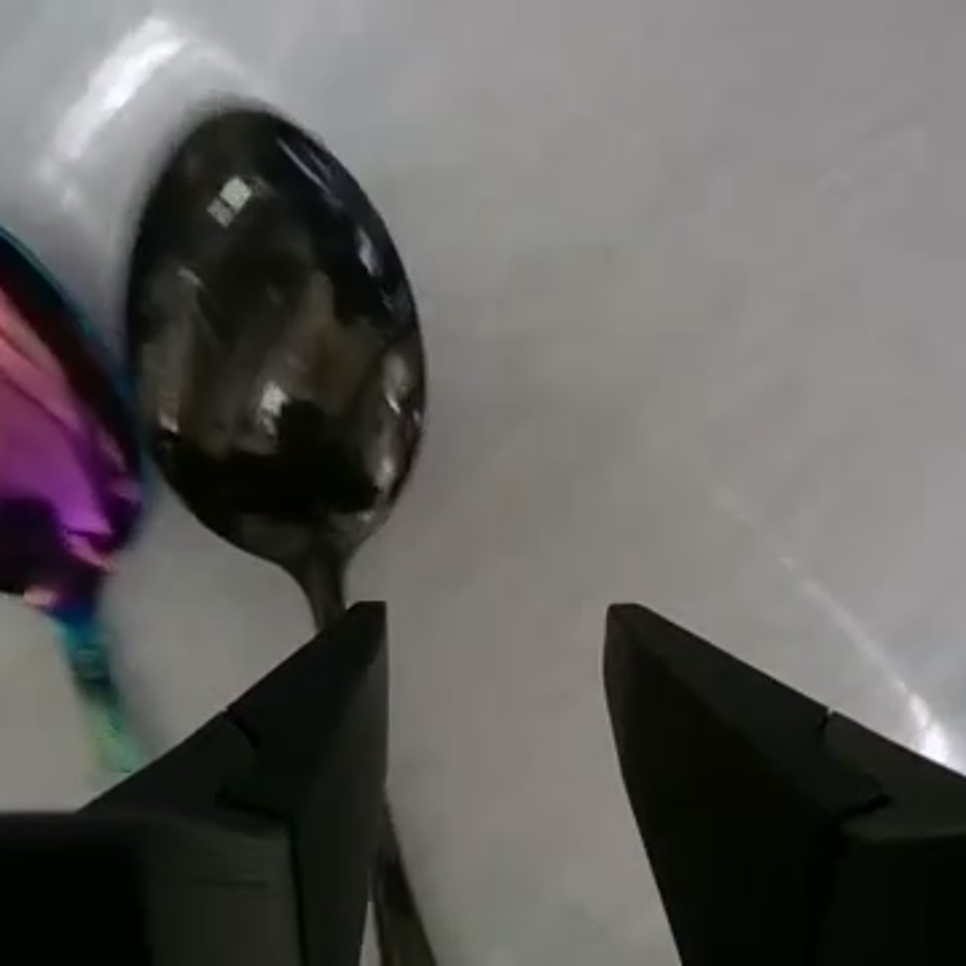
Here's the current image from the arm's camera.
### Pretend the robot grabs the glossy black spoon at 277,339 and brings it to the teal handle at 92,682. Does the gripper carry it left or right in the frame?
Left.

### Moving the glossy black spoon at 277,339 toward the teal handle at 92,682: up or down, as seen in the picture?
Down.

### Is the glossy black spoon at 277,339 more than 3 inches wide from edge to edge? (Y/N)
N.

